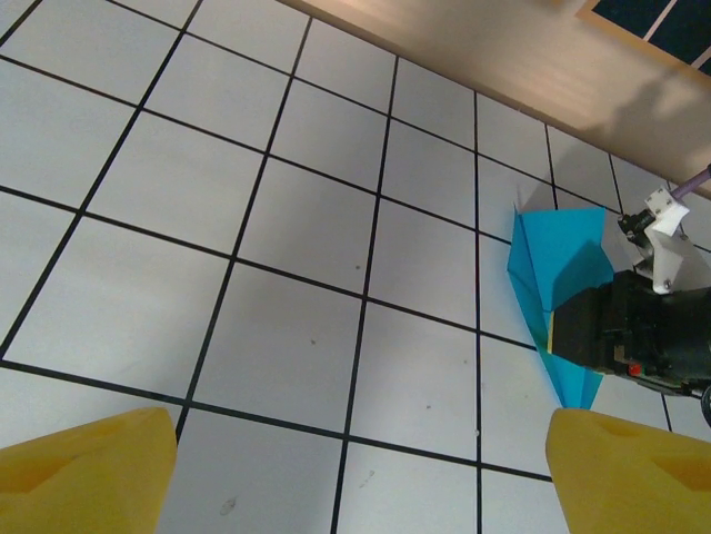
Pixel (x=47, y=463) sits 7.1 centimeters from the camera.
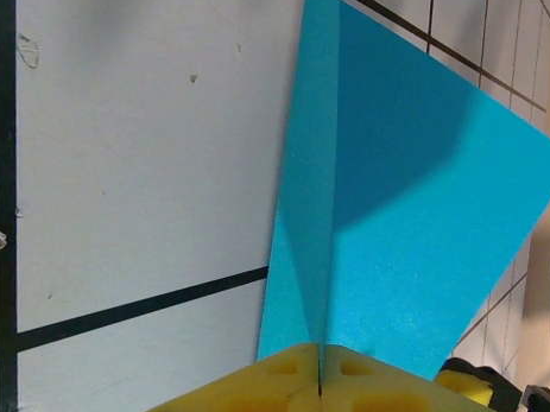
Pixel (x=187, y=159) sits 12.2 centimeters from the camera.
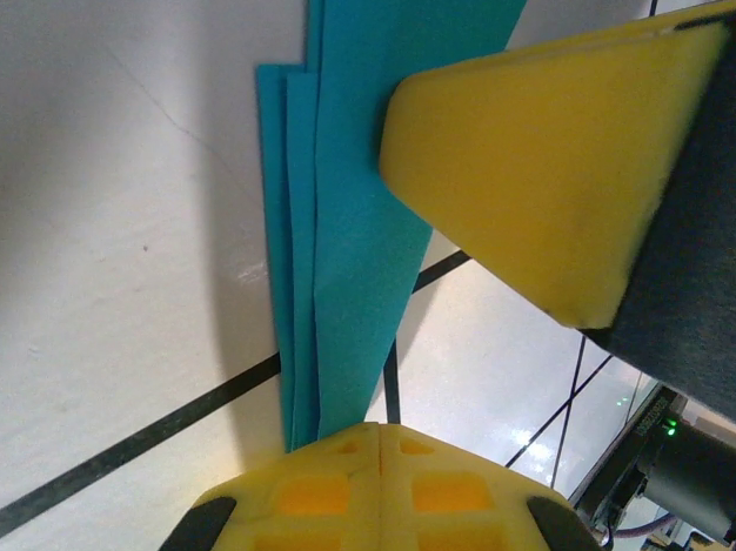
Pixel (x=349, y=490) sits 6.7 centimeters from the camera.
